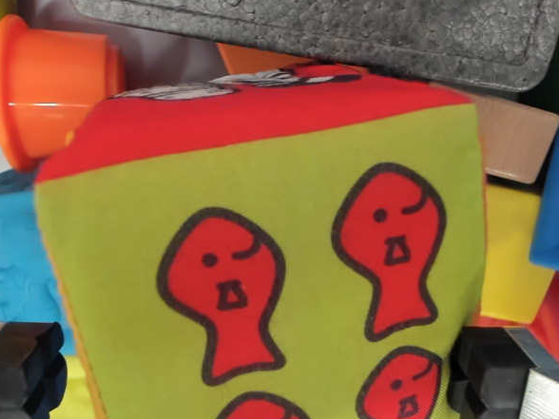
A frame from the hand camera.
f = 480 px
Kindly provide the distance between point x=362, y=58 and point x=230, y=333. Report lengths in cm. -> 8.1 cm
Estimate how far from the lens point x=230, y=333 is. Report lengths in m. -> 0.079 m
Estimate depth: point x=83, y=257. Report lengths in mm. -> 70 mm
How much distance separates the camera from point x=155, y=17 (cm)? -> 13.1 cm
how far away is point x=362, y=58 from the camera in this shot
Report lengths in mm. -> 125 mm
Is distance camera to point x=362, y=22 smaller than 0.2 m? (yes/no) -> yes
